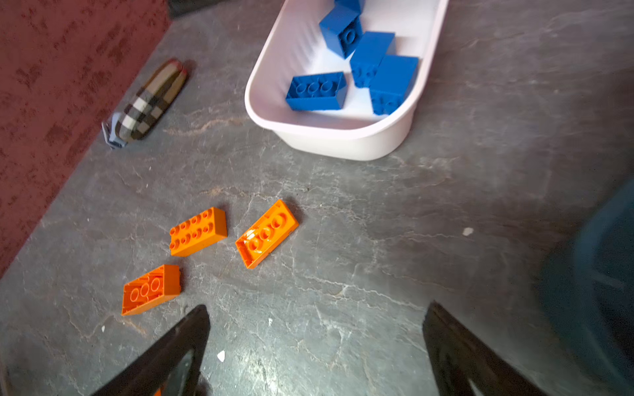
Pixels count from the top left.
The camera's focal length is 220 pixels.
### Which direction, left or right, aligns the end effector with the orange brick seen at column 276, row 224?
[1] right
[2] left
[2]

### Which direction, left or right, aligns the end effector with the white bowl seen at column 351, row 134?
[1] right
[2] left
[1]

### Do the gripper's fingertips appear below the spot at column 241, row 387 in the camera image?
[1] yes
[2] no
[2]

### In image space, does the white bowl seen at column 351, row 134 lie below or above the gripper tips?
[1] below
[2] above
[2]

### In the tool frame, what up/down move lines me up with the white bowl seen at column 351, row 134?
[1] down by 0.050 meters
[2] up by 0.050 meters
[2]

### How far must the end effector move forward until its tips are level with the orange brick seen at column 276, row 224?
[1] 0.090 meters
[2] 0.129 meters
[2]

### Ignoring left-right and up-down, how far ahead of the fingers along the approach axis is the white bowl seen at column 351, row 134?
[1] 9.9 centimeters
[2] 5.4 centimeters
[1]

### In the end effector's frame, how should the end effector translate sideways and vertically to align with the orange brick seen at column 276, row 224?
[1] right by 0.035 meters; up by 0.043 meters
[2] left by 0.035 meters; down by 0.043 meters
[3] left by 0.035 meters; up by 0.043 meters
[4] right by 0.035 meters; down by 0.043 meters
[2]

